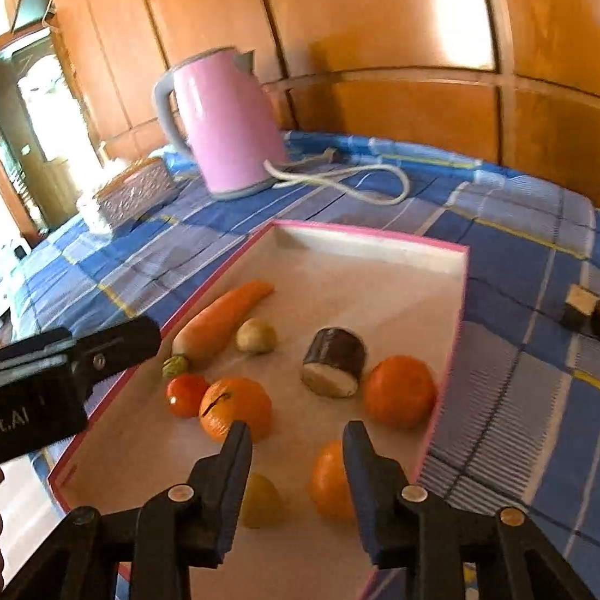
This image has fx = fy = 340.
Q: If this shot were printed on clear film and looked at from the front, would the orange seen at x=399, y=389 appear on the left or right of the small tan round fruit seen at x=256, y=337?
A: right
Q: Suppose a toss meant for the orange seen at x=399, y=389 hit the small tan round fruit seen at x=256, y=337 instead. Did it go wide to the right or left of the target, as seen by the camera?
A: left
